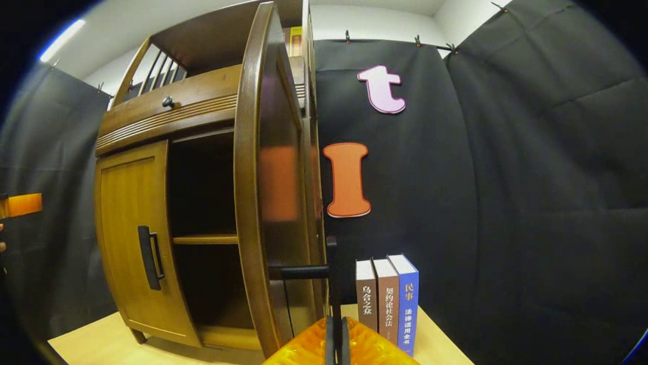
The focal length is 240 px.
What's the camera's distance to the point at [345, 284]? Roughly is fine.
87 centimetres
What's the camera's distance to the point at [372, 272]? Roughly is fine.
45 centimetres
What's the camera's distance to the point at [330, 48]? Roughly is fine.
106 centimetres
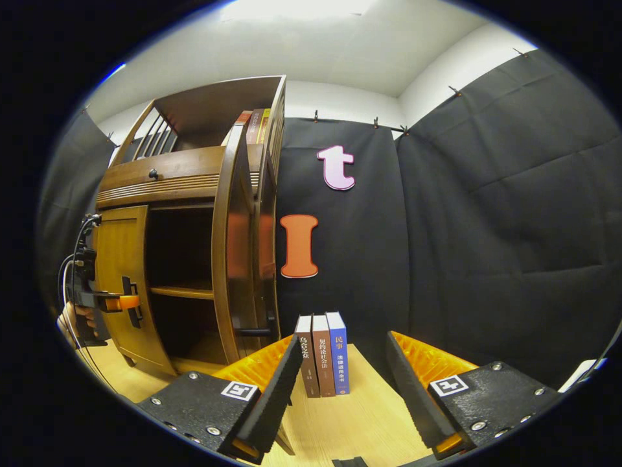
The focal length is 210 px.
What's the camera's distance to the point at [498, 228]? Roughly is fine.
50 centimetres
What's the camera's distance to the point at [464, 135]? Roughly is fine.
65 centimetres
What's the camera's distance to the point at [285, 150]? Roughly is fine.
106 centimetres
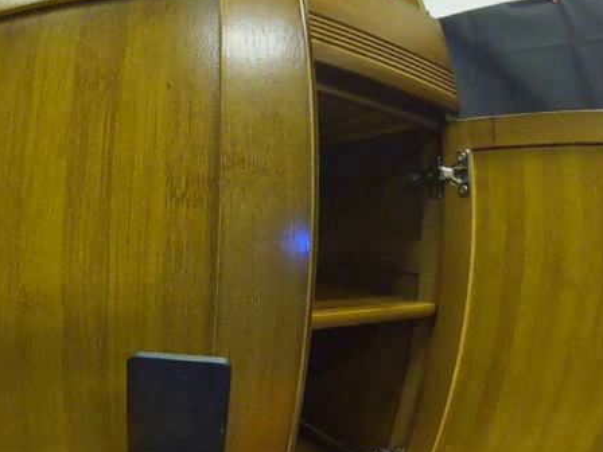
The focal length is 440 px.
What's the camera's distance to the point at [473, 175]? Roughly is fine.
42 centimetres
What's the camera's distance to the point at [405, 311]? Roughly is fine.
40 centimetres
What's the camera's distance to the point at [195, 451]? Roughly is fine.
10 centimetres
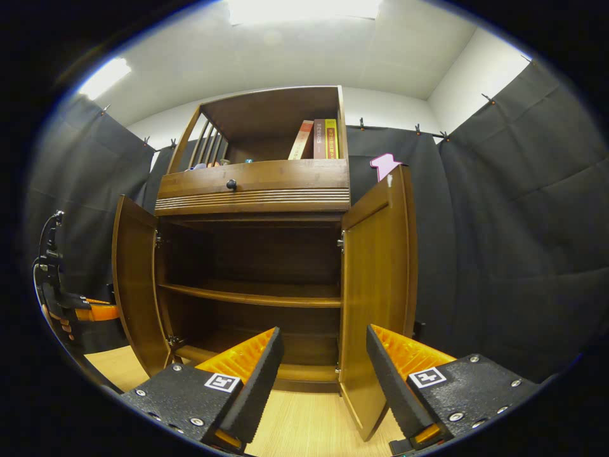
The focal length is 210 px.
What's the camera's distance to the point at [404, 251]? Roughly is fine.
17 centimetres
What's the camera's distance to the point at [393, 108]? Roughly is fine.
185 centimetres
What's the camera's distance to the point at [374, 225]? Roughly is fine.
26 centimetres
